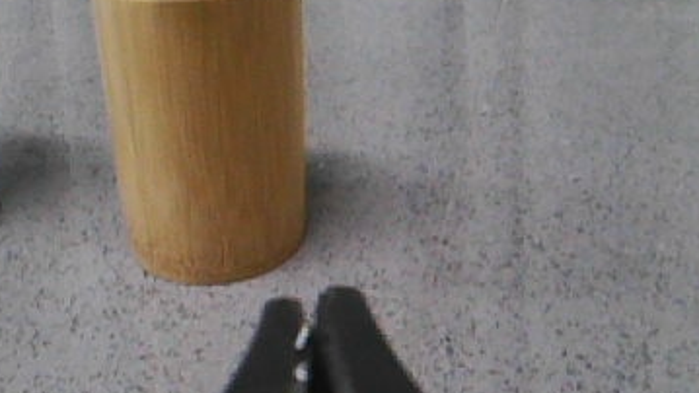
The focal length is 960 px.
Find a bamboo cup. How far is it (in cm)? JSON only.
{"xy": [193, 8], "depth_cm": 33.8}
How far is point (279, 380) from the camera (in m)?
0.090
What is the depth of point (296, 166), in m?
0.399
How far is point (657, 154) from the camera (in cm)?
48.8
